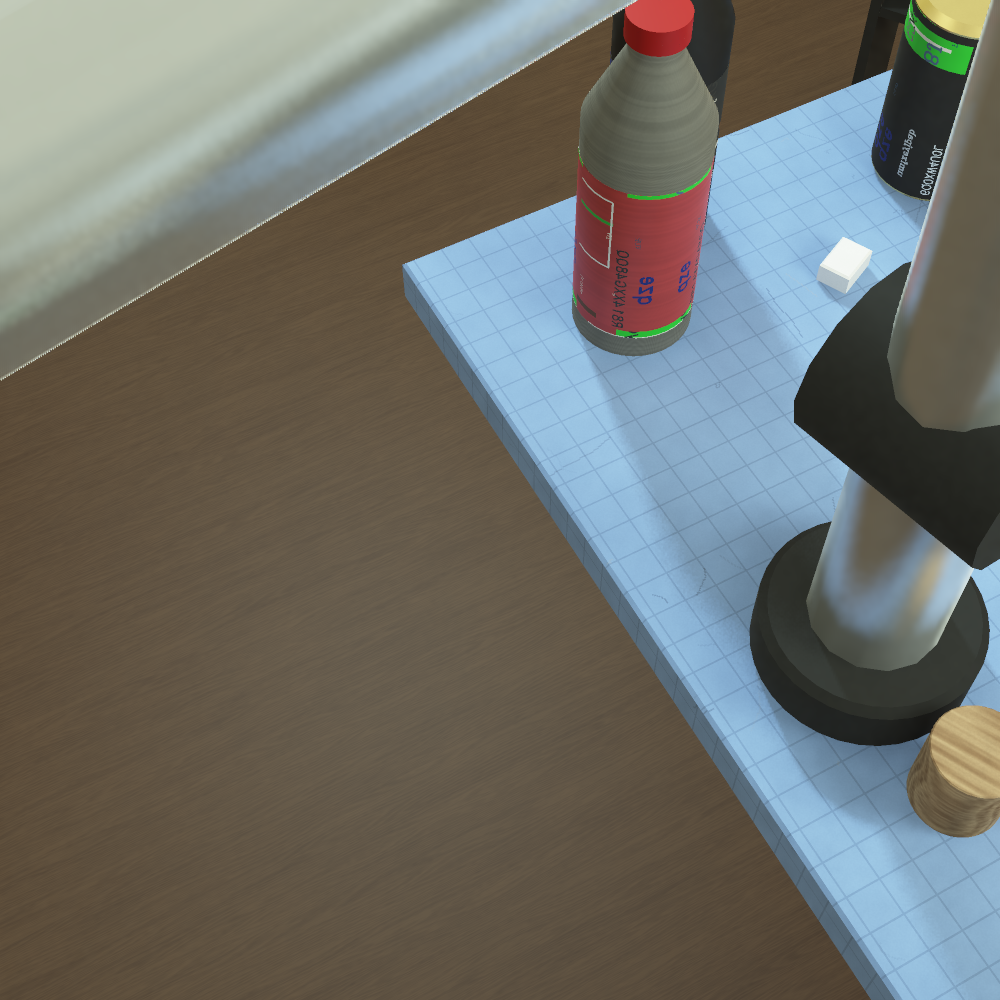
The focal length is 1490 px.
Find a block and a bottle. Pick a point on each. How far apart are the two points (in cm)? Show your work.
Block: at (844, 265), depth ≈ 80.7 cm
Bottle: at (643, 186), depth ≈ 68.8 cm
Offset in the image plane ≈ 12.2 cm
Depth offset = 80.7 - 68.8 = 11.9 cm
Total distance = √(offset in the image plane² + depth offset²) = √(12.2² + 11.9²) = 17.0 cm
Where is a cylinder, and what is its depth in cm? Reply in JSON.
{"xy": [959, 773], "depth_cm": 61.1}
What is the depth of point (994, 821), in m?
0.636
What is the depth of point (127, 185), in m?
0.226
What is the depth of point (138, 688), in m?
1.701
